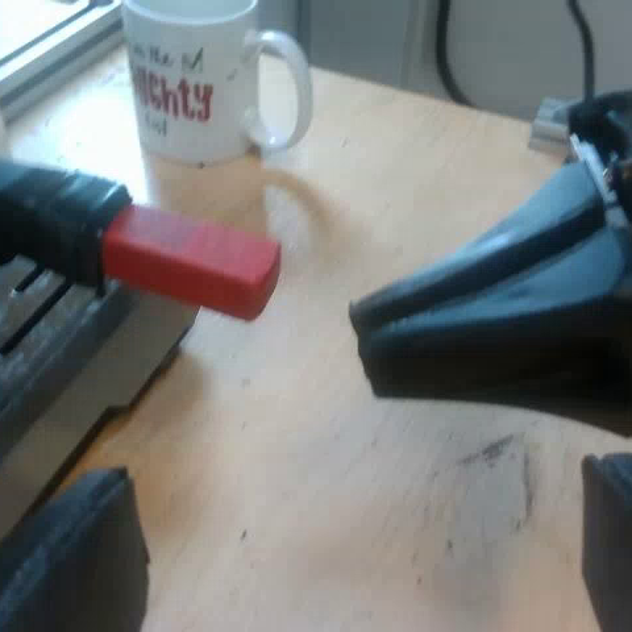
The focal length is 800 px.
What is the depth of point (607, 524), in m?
0.11
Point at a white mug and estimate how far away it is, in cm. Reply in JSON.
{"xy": [204, 79], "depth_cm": 47.5}
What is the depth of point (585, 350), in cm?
18.6
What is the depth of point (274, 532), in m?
0.33
